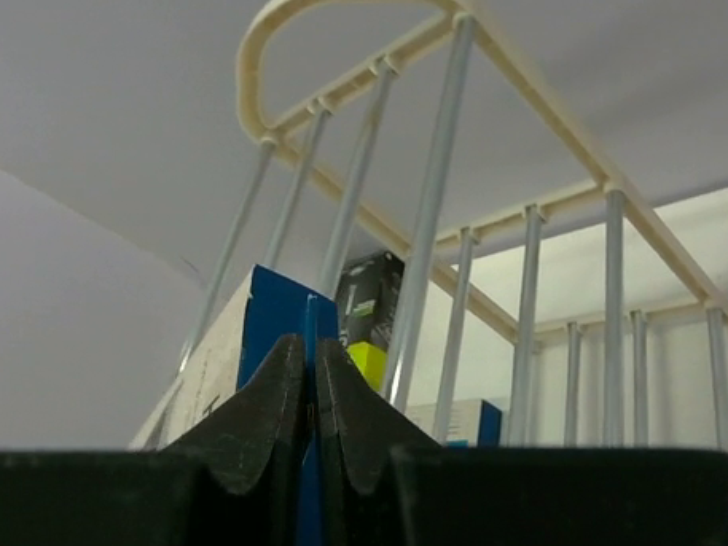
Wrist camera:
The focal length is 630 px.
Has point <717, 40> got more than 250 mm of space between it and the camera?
Yes

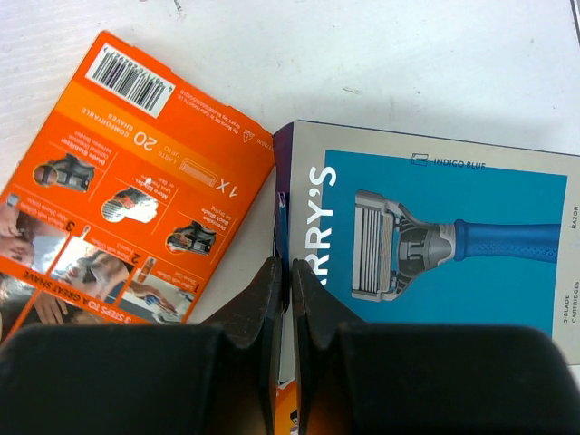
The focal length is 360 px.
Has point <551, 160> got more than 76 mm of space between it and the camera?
Yes

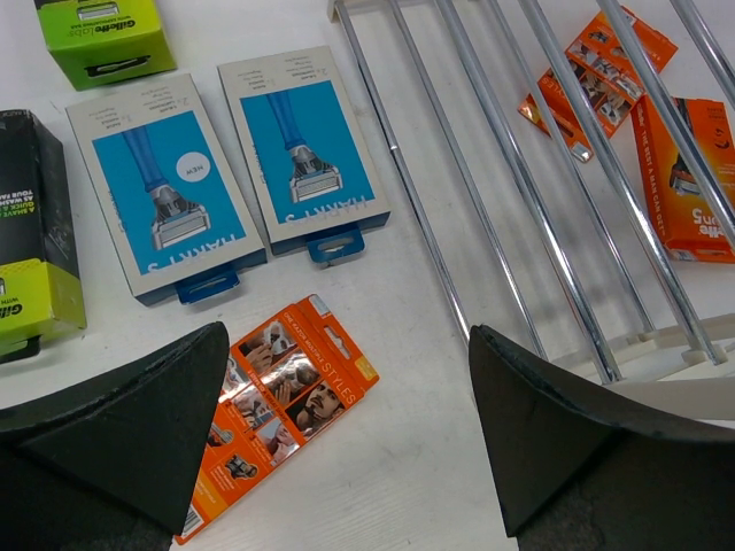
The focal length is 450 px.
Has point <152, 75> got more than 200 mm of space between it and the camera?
Yes

